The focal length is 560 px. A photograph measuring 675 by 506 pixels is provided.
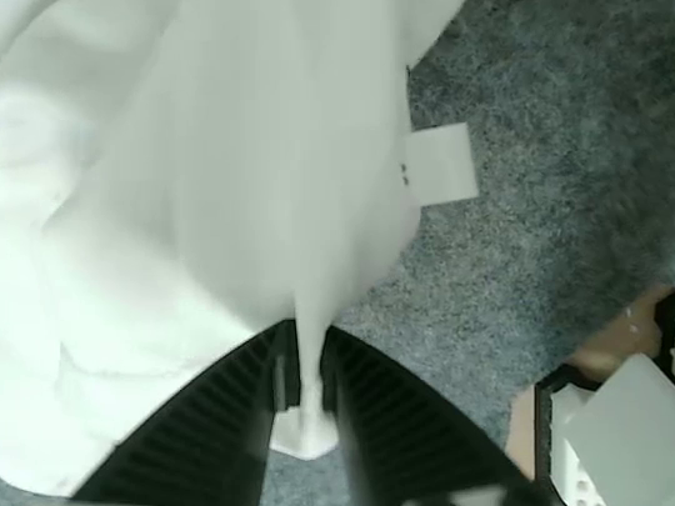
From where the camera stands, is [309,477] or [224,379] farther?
[309,477]

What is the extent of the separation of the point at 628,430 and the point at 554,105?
0.108 meters

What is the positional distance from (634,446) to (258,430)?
0.455 ft

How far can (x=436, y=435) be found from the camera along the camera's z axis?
95 millimetres

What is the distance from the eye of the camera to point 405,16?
0.153m

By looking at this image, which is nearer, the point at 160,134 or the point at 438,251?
the point at 160,134

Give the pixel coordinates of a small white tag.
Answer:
(440, 166)

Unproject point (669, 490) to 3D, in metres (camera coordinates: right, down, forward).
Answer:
(0.097, 0.069, 0.166)

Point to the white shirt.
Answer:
(166,191)

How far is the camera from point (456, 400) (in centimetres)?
22.3

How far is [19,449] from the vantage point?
202mm

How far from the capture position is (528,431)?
23.8cm

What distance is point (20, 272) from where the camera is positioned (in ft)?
0.586

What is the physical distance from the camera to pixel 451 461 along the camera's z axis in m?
0.089

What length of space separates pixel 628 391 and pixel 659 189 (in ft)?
0.230

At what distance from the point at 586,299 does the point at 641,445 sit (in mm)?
54

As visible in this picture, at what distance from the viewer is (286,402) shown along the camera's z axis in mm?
121

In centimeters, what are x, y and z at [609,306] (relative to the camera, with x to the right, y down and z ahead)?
(10.2, 2.0, 21.4)

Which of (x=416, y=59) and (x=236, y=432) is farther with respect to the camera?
(x=416, y=59)
